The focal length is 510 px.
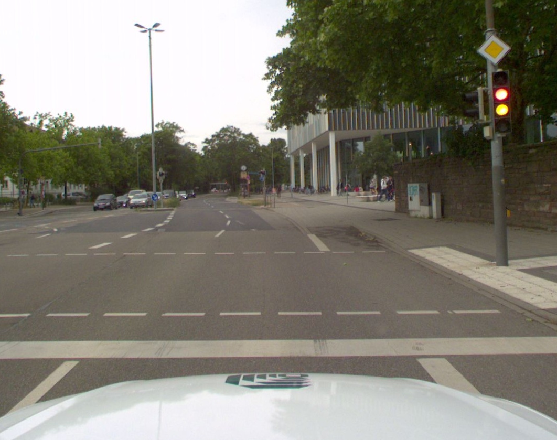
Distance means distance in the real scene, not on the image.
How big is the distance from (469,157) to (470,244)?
5.65 metres

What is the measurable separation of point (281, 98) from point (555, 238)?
430 inches

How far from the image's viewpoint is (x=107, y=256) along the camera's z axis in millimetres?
11535

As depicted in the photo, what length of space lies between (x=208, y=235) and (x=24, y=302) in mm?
9863

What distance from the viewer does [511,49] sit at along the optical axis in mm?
9028

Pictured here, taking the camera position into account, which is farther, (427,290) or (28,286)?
(28,286)

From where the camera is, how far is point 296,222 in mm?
22835

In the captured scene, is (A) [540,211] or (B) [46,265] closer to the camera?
(B) [46,265]

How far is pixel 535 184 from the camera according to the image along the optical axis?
13.9 m

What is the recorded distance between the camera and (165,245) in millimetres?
13731

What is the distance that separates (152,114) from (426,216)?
2620cm

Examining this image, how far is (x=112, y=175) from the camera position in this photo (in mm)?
72256

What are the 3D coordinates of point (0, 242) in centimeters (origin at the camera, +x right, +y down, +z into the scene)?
(-875, 69, 1568)

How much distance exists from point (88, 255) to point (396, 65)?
9450 millimetres

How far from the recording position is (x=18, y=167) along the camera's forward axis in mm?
47643

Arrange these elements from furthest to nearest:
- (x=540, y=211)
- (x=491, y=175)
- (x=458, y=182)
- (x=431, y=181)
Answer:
(x=431, y=181) > (x=458, y=182) > (x=491, y=175) > (x=540, y=211)

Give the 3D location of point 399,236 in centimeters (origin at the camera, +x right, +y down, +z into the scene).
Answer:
(334, 42, 1443)

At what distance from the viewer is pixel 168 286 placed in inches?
309

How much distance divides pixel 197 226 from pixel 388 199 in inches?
707

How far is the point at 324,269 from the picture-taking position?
9.38 meters

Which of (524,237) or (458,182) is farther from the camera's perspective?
(458,182)

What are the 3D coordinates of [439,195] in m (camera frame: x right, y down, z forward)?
(5.96, -0.95, 19.24)

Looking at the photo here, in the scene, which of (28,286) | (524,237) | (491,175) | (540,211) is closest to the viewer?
(28,286)
